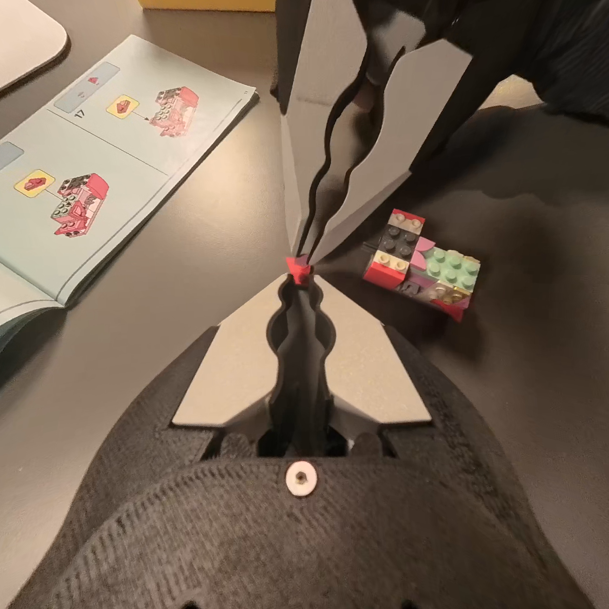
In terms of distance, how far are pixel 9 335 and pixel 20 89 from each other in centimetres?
20.0

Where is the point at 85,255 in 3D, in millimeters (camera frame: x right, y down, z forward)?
(-130, -29, 152)

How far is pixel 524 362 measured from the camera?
0.143 meters

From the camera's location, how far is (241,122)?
0.618 ft

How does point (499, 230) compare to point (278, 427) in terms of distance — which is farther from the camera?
point (499, 230)

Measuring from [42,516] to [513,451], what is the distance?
0.230 meters

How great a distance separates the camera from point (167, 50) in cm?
20.7

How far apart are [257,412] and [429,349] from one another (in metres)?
0.114

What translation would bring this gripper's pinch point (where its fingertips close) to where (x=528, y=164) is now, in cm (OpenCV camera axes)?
(15.9, -8.4, 2.9)

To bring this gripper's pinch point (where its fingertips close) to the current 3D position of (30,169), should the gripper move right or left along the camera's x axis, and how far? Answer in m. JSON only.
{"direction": "left", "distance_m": 0.184}

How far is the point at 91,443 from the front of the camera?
0.128m

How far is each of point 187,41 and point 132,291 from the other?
21.7 cm

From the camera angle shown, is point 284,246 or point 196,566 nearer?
point 196,566

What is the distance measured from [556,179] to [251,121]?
8.67 inches

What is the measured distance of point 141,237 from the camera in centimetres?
16.1

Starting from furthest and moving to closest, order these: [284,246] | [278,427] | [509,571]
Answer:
[284,246] > [278,427] > [509,571]

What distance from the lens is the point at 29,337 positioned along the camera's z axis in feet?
0.466

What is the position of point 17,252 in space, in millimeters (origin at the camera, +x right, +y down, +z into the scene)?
(-172, -31, 153)

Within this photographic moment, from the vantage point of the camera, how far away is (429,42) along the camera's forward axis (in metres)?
0.101

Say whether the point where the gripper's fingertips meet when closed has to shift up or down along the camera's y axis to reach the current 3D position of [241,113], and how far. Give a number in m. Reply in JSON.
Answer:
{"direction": "up", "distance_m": 0.127}

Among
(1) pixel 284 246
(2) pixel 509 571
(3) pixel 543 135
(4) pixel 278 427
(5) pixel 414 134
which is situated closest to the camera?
(2) pixel 509 571

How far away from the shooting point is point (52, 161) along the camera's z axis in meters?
0.174

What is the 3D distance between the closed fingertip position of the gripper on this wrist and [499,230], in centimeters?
13.2

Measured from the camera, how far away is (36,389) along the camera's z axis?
5.29 inches

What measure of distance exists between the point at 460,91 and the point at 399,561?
144 mm

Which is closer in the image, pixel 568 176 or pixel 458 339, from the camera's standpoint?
pixel 458 339

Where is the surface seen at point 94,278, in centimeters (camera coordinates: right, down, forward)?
(-12.6, -1.6, 15.3)
